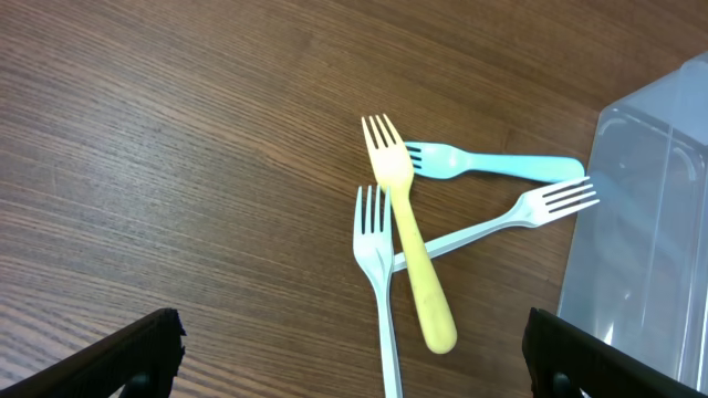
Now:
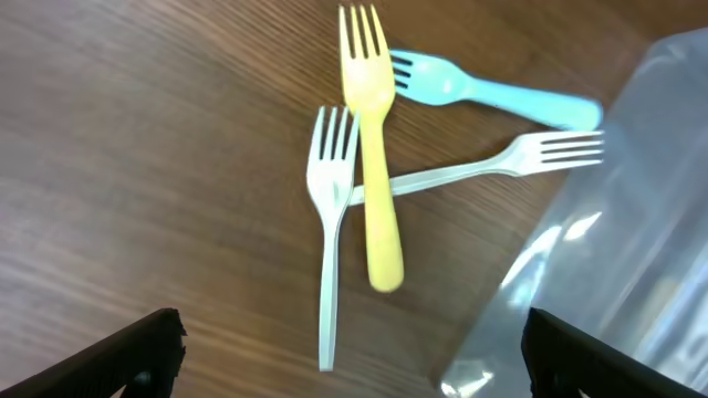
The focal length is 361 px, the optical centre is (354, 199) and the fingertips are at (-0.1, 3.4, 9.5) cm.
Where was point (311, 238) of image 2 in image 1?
[365, 307]
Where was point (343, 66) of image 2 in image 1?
[371, 156]
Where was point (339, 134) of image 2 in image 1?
[375, 209]
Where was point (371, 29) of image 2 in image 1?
[386, 127]
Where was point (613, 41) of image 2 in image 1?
[569, 114]
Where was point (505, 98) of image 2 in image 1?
[501, 165]
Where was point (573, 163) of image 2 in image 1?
[577, 206]
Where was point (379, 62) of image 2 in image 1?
[397, 149]
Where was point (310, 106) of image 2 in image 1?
[348, 193]
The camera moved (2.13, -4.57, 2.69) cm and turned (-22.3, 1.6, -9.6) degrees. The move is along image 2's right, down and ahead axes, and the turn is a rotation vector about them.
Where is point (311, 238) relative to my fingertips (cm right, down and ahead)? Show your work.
Same point in image 1: (365, 307)
Lens distortion: small
Without the rotation = (365, 307) rotated by (22.3, -1.6, 9.6) degrees = (349, 163)
Parallax in y = 163 - 238 = -75 px
Pixels from centre = 163 - 199 = -36 px
Depth = (focal length · move down - pixels from centre · move ahead) / parallax = (361 · (-4.57) - (-36) · 2.69) / (-75) = (-1649.77 - (-96.84)) / (-75) = -1552.93 / (-75) = 20.7 cm
Right of the camera = (x - centre x) · depth / focal length = (311 - 354) · 20.7 / 361 = -2.5 cm
Down from the camera = (y - centre y) · depth / focal length = (238 - 199) · 20.7 / 361 = 2.2 cm
From the fingertips = (right, down, depth) - fingertips = (-2.5, 2.2, 20.7) - (-0.1, 3.4, 9.5) = (-2.4, -1.2, 11.2) cm
Between the fingers? no
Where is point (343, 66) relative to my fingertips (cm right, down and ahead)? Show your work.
Same point in image 1: (371, 156)
Lens distortion: small
Without the rotation = (371, 156) rotated by (22.3, -1.6, 9.6) degrees = (383, 2)
Parallax in y = 2 - 66 = -64 px
Pixels from centre = 2 - 199 = -197 px
Depth = (focal length · move down - pixels from centre · move ahead) / parallax = (361 · (-4.57) - (-197) · 2.69) / (-64) = (-1649.77 - (-529.93)) / (-64) = -1119.84 / (-64) = 17.5 cm
Right of the camera = (x - centre x) · depth / focal length = (343 - 354) · 17.5 / 361 = -0.5 cm
Down from the camera = (y - centre y) · depth / focal length = (66 - 199) · 17.5 / 361 = -6.4 cm
From the fingertips = (right, down, depth) - fingertips = (-0.5, -6.4, 17.5) - (-0.1, 3.4, 9.5) = (-0.4, -9.8, 8.0) cm
Between the fingers? no
